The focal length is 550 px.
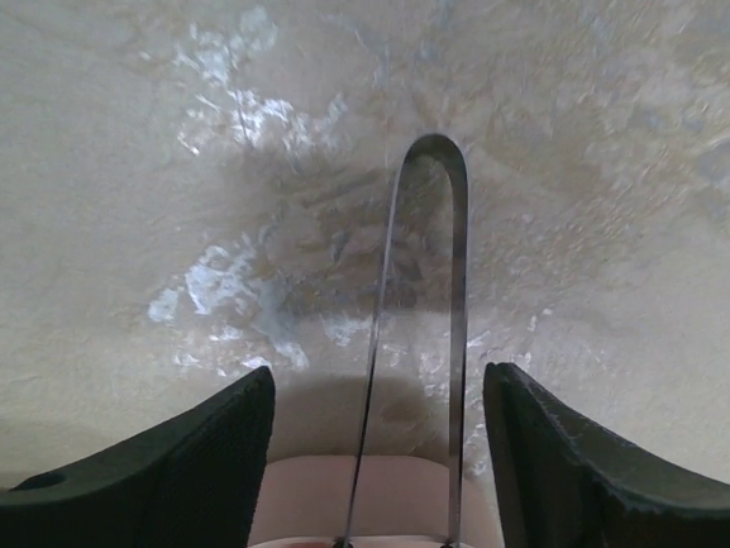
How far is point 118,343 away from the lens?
17.0 cm

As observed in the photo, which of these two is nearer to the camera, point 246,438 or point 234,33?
point 246,438

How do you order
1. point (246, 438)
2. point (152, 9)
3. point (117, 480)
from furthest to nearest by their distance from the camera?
1. point (152, 9)
2. point (246, 438)
3. point (117, 480)

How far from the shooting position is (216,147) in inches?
6.01

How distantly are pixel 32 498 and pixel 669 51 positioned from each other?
0.173 metres

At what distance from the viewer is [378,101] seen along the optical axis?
0.490ft

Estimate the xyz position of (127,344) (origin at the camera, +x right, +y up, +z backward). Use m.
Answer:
(-0.071, -0.021, -0.170)

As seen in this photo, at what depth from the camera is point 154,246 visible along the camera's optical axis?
16.1 centimetres

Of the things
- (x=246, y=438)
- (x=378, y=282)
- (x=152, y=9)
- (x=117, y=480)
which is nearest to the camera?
(x=117, y=480)

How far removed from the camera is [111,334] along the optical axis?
16.9 centimetres

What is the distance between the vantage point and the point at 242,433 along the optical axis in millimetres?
119

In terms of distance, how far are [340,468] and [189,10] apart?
13.9cm

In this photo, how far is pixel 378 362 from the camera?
17.4 cm

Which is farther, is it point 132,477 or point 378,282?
point 378,282

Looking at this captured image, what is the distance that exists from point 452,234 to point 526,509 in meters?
0.080

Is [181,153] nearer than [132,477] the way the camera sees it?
No

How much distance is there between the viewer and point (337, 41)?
14.5 cm

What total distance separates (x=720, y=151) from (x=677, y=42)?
0.117ft

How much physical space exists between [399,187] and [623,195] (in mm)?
69

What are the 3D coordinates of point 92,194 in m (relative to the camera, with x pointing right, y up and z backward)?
(-0.074, 0.022, -0.156)

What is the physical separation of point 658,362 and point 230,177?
15.1 centimetres

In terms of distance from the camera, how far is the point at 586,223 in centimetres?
16.1

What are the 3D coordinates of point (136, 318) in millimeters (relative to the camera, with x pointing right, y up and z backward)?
(-67, -13, -167)
